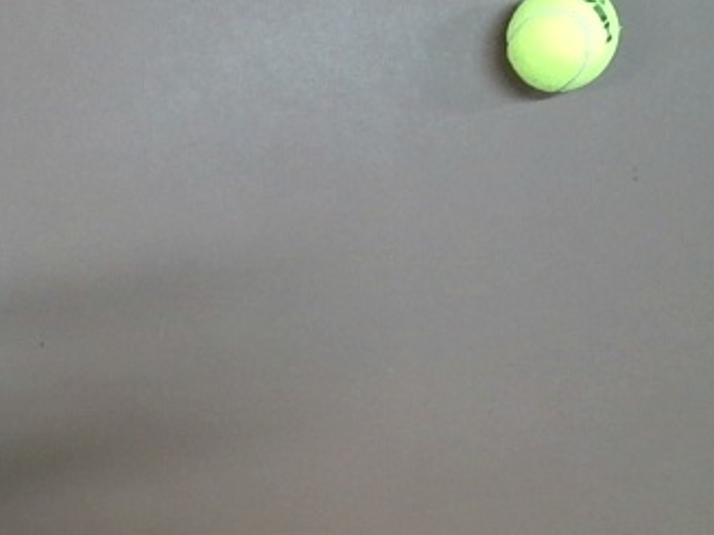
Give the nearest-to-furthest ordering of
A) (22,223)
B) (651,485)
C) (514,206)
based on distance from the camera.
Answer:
(22,223) → (514,206) → (651,485)

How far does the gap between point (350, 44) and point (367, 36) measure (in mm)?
13

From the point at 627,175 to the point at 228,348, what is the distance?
0.994ft

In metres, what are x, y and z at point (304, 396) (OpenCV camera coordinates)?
(-0.038, 0.093, 0.609)

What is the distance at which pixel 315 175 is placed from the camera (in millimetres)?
588

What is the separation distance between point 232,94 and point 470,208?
18.2 centimetres

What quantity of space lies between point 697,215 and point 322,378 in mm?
288

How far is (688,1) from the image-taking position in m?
0.616

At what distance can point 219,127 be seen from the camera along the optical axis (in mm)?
572

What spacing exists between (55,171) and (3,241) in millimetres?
61

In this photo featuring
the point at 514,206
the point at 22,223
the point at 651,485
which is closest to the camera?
the point at 22,223

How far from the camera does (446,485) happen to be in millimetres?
639

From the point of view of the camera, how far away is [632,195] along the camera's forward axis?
2.065ft

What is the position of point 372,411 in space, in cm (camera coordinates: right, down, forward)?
(1.0, 10.5, 62.0)

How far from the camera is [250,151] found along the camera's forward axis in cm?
57.8

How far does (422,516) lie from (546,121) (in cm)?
29.8

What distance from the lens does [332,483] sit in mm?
623

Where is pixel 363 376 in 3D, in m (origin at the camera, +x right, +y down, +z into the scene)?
(0.004, 0.079, 0.615)

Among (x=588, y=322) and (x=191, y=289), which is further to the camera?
(x=588, y=322)

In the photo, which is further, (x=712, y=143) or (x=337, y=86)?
(x=712, y=143)

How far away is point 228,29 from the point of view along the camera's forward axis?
0.564 meters

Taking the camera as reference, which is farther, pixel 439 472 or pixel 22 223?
pixel 439 472

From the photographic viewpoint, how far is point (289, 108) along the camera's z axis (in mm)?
578
